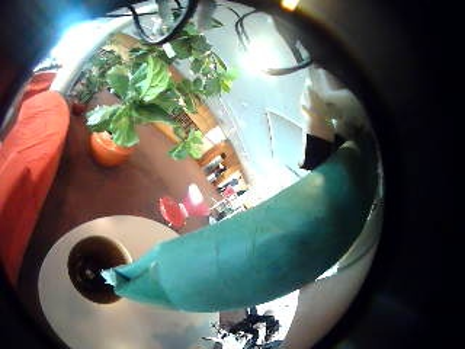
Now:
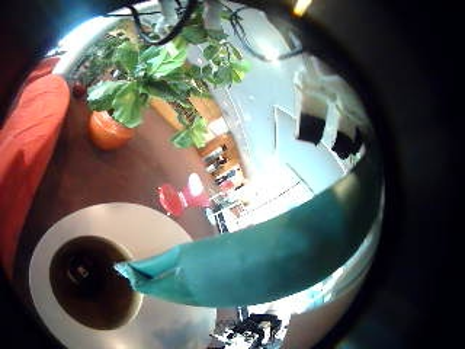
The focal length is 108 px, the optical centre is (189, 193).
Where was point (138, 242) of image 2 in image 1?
[139, 250]
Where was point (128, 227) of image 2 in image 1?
[130, 237]
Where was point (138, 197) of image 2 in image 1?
[140, 209]
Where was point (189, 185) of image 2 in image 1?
[189, 195]
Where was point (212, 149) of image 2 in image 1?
[211, 158]
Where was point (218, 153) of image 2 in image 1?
[218, 161]
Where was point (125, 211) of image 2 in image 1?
[127, 223]
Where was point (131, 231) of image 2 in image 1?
[132, 241]
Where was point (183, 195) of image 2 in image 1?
[184, 205]
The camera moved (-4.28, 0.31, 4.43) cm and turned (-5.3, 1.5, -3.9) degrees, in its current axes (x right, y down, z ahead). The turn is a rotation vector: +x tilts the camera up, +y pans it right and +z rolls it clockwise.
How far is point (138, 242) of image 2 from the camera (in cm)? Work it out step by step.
In image 1: (139, 250)
Lens distortion: too large to triangulate
Estimated depth ≈ 38.7 cm
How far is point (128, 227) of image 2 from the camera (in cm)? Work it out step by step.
In image 1: (130, 237)
Lens distortion: too large to triangulate
Estimated depth ≈ 38.3 cm
